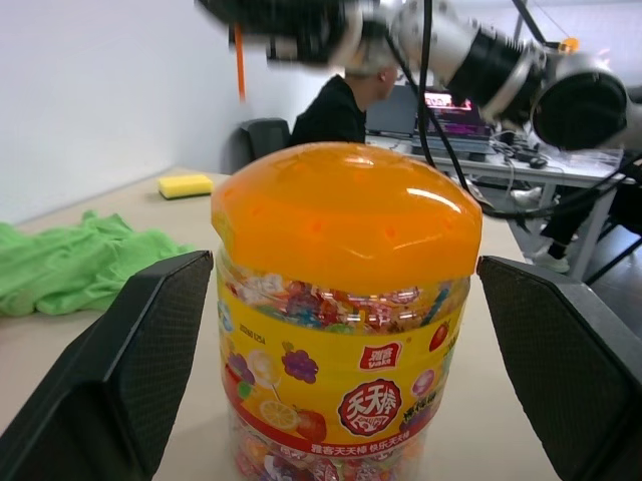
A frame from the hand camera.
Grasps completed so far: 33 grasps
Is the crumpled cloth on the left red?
No, the crumpled cloth on the left is green.

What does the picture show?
A clear candy jar with an orange lid stands between two black gripper fingers on a table, with a green cloth, a yellow sponge, a robot arm and a person behind it.

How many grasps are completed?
33 grasps have been completed.

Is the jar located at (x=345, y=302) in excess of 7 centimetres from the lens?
yes

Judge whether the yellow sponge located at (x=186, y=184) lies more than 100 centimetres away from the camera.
no

